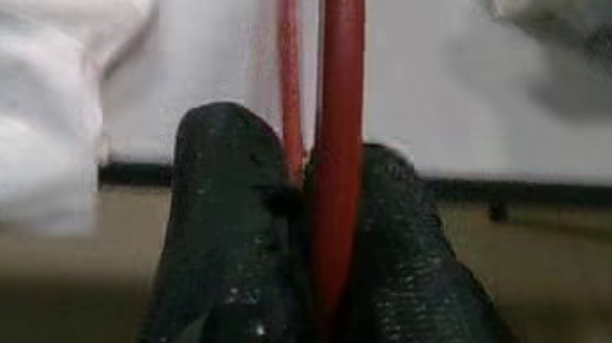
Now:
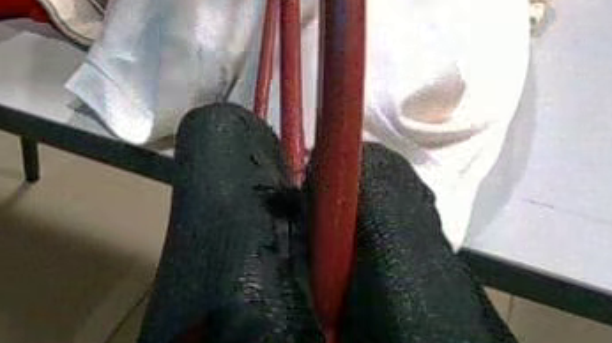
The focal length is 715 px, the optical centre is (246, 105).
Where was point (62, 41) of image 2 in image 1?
out of view
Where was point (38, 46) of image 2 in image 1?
out of view
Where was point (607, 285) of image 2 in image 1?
hidden
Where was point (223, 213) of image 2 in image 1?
on the gripper
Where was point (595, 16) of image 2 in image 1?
out of view
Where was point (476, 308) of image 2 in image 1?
on the gripper
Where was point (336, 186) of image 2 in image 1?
on the gripper
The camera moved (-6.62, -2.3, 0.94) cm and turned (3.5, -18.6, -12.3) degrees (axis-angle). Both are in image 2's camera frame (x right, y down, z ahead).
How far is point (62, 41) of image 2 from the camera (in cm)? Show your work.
Match in image 1: out of view, so can't triangulate
Estimated depth ~ 38.4 cm
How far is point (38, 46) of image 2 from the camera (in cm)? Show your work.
Match in image 1: out of view, so can't triangulate
Estimated depth ~ 38.0 cm
